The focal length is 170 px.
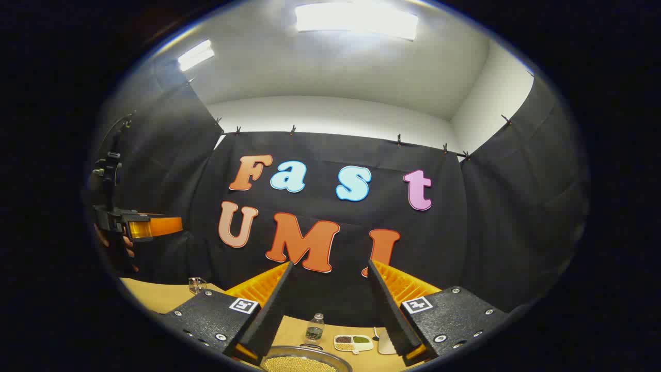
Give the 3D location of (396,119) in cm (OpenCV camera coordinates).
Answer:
(105.9, -131.9, 234.5)

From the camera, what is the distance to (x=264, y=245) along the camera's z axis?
78.1cm

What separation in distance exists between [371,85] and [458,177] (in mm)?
2206

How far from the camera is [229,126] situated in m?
2.143

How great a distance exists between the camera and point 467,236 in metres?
0.719

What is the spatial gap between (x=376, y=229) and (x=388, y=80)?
251.9 cm

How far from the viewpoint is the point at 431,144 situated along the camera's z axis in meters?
2.106

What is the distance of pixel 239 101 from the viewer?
2475 millimetres

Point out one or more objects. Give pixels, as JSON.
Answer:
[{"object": "grain-filled pot", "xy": [304, 361]}]

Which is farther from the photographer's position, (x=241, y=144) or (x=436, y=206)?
(x=241, y=144)

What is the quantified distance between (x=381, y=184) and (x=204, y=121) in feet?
4.934

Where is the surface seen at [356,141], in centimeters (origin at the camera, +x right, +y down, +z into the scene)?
(17.3, -39.8, 112.9)

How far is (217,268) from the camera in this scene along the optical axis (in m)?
0.701

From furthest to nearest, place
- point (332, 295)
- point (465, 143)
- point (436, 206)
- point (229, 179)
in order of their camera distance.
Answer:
point (465, 143), point (229, 179), point (436, 206), point (332, 295)

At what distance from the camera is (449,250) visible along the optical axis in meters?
0.707

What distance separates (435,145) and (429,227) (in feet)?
6.439

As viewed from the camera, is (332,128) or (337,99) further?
(337,99)

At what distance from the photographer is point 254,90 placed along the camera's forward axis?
2.256m
